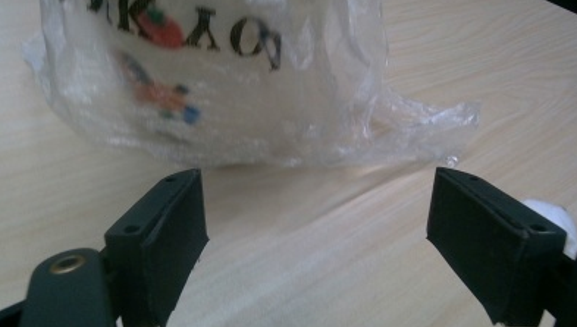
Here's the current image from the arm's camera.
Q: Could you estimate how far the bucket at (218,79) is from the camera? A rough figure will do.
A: 146 mm
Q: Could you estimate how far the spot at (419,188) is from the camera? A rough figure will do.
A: 218 mm
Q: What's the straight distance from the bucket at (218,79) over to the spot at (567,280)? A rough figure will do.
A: 135 mm
